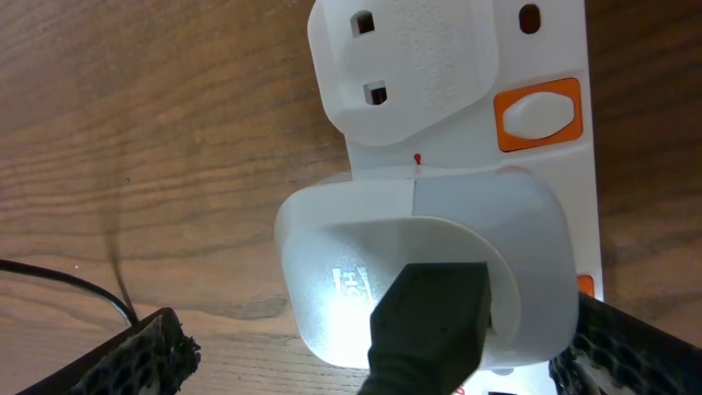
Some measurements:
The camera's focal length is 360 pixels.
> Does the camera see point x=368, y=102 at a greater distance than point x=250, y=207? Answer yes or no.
no
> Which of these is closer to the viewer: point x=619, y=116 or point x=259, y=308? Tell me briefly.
Point x=619, y=116 is nearer the lens.
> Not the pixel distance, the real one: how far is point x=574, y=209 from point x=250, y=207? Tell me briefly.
Looks like 12 cm.
